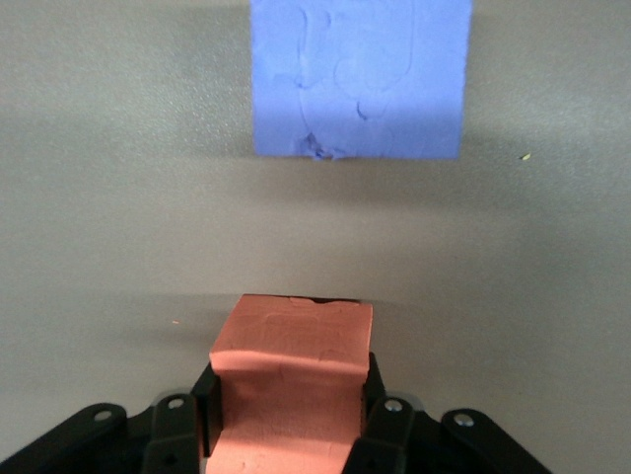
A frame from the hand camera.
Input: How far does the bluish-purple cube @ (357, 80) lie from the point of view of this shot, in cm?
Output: 10.9
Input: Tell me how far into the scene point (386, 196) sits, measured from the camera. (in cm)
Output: 17.5
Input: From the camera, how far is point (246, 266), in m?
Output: 0.184
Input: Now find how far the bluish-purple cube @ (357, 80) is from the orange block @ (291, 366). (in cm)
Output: 9.7
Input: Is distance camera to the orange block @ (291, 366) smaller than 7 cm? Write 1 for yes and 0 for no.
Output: 0
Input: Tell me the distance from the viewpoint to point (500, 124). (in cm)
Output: 16.6
